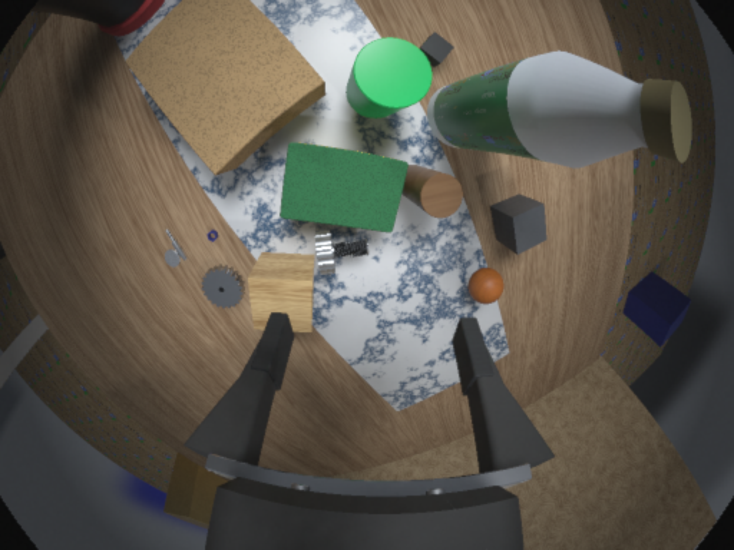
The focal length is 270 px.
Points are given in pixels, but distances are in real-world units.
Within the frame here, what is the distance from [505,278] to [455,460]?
42.6 cm

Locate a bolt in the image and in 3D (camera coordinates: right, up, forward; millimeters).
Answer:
(343,251), at (-20, 20, 221)

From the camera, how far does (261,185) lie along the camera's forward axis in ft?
0.69

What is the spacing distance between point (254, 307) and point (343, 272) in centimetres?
9.3

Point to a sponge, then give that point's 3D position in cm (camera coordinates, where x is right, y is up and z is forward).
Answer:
(341, 186), at (-1.8, 6.3, 18.1)

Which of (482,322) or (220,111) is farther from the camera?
(482,322)

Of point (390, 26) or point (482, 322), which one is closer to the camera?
point (390, 26)

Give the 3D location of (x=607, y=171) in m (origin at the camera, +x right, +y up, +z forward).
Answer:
(0.330, 0.143, 0.240)

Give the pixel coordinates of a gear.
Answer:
(222, 285)

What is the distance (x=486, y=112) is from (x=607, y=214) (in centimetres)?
32.6

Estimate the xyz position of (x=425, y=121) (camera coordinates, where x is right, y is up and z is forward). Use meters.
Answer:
(0.050, 0.134, 0.201)

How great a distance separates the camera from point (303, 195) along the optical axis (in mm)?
180

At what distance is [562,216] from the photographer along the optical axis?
0.867ft

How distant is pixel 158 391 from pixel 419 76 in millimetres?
521

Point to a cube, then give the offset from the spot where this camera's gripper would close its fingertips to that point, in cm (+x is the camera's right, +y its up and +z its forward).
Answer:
[283,288], offset (-6.9, 1.5, 7.9)

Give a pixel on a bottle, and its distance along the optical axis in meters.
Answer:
(562, 112), 0.073 meters

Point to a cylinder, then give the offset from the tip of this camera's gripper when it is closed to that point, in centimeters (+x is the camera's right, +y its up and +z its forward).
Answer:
(433, 191), offset (4.0, 8.0, 4.1)

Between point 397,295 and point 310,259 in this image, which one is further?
point 397,295

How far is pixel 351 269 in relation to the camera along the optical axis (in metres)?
0.26

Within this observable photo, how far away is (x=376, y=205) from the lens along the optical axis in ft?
0.63

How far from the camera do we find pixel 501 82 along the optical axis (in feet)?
0.32

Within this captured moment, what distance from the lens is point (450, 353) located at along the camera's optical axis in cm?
33.9

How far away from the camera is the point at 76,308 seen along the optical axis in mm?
224
